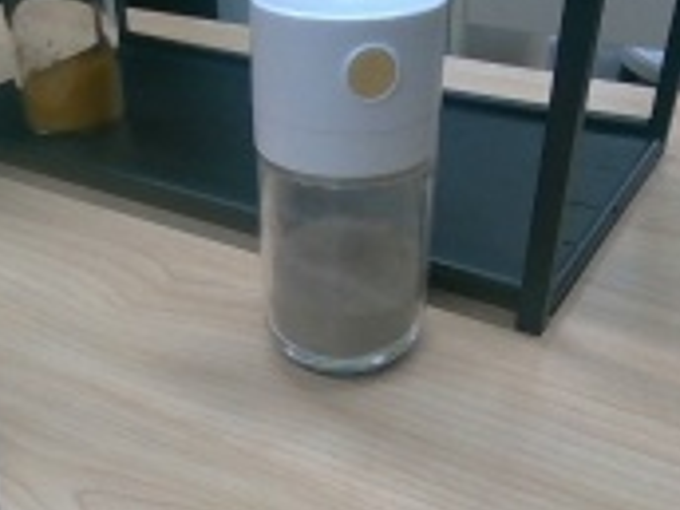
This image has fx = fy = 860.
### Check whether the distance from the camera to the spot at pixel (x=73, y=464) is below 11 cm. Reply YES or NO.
NO

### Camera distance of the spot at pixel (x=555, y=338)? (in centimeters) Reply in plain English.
Depth: 35.1 cm.

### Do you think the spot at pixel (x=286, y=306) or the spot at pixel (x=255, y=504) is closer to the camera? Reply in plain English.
The spot at pixel (x=255, y=504) is closer to the camera.

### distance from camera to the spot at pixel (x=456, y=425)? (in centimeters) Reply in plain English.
That's 30.1 cm.

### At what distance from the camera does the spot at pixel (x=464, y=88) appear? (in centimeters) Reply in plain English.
Roughly 61.1 cm.

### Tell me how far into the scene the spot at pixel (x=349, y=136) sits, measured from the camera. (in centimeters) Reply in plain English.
Looks like 27.4 cm.

